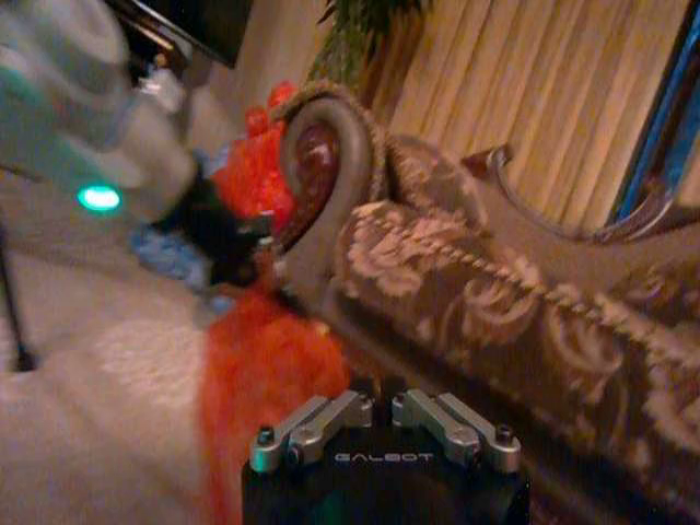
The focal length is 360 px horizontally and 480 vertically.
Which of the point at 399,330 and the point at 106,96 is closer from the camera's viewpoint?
the point at 106,96

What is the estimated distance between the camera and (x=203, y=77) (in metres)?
2.194

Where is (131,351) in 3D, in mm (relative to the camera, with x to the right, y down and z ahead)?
(-481, 134, 769)

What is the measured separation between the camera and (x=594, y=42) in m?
2.000

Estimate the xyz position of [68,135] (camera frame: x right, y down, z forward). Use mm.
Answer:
(-200, -71, 247)

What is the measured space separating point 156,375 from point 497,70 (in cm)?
227.2

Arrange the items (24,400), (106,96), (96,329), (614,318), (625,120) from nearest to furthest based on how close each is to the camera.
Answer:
(106,96), (24,400), (614,318), (96,329), (625,120)

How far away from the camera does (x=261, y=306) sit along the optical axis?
1.259ft

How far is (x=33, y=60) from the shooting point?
222 mm

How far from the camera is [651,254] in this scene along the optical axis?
1.374 meters

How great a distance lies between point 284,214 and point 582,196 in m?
1.767

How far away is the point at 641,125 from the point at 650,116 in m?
0.078

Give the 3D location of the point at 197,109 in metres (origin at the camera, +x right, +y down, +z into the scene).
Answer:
(-0.971, -0.749, 2.212)

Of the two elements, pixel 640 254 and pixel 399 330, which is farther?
pixel 640 254

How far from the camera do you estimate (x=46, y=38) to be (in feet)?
0.722

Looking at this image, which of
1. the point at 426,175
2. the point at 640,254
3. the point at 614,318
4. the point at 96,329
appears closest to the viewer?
the point at 614,318

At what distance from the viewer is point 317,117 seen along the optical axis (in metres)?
1.019

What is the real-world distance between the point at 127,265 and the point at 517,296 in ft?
3.704

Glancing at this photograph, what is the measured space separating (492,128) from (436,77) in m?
0.466

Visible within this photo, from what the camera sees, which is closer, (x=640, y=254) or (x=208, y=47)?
(x=640, y=254)

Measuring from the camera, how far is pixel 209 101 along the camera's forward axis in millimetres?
2231

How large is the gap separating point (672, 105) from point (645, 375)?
2095 mm

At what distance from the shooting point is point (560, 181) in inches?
80.50
